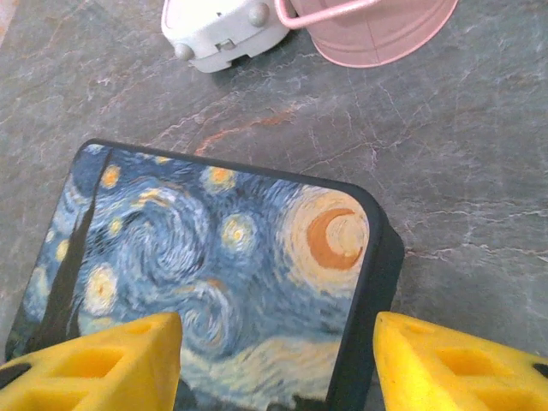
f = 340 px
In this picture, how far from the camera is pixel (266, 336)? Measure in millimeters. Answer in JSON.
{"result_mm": 109}
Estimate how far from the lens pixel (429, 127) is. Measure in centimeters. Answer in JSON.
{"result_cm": 17.6}
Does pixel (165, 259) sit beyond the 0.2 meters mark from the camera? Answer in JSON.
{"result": false}
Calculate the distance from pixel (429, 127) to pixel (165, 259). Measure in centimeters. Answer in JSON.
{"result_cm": 14.6}
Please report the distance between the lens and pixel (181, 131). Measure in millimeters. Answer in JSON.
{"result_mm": 264}
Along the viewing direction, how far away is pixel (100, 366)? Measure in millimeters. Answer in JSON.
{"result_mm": 73}
